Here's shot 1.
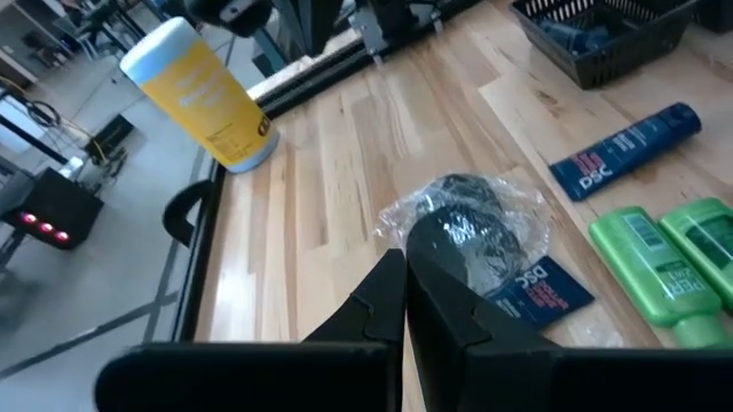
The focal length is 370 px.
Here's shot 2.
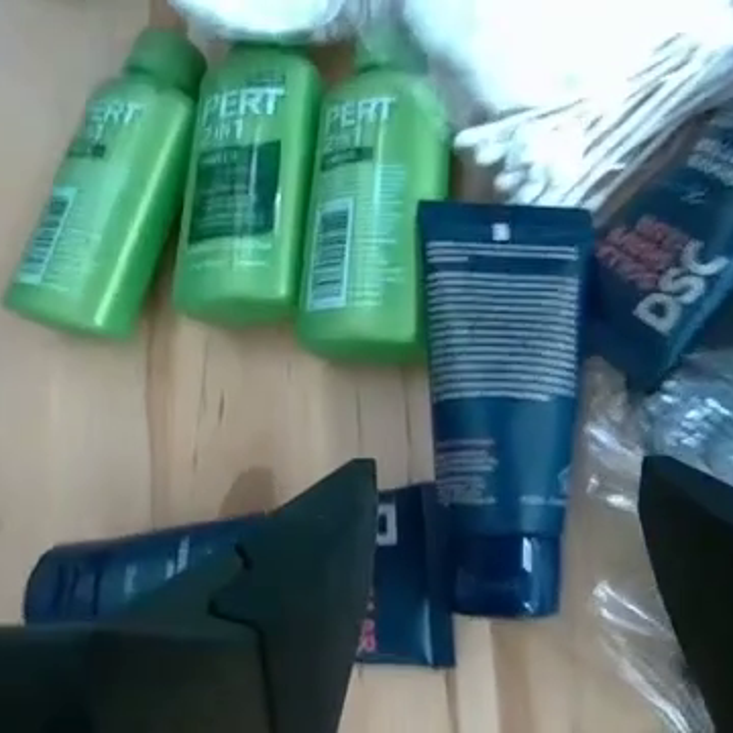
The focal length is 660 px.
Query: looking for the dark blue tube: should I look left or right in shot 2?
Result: right
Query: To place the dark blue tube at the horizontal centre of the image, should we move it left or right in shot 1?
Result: left
